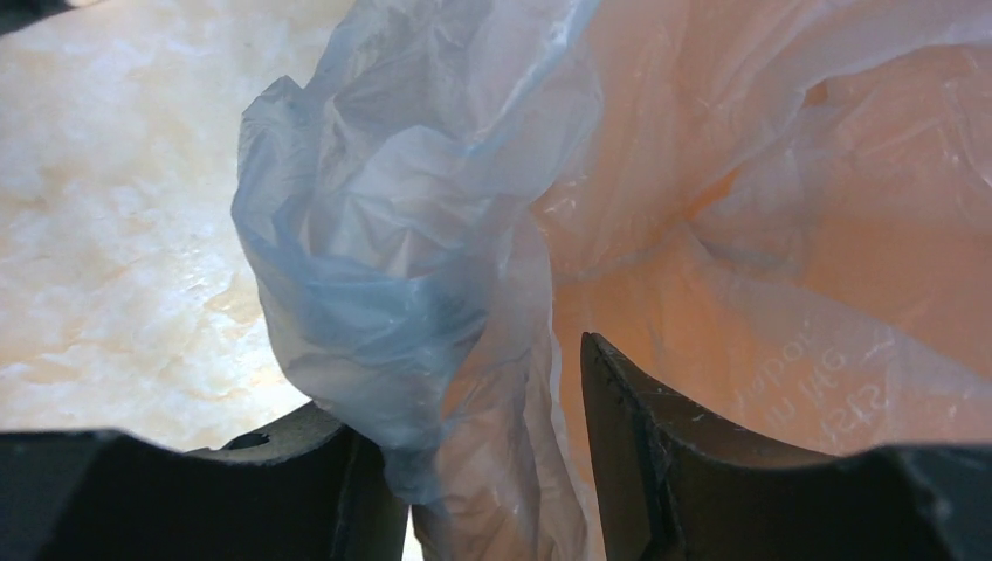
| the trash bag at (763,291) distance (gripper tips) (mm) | 169 |
